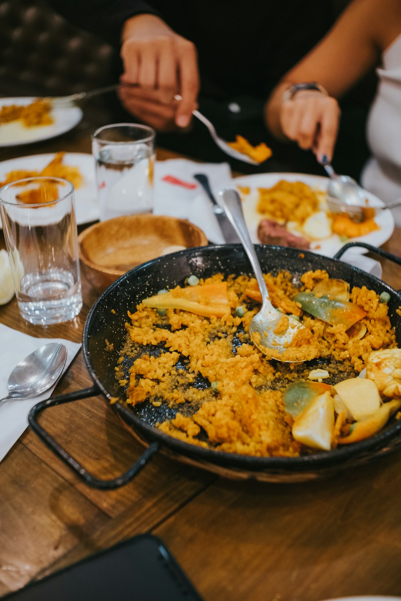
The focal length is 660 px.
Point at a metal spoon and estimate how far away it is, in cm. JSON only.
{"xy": [267, 310], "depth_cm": 72.3}
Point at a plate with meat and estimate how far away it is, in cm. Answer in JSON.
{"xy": [304, 214], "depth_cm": 94.5}
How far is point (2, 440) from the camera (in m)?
0.618
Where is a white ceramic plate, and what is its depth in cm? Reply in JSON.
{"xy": [321, 185], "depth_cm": 103.0}
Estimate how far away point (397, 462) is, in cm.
62.0
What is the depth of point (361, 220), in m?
0.923
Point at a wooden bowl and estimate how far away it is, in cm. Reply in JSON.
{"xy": [131, 245], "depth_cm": 84.4}
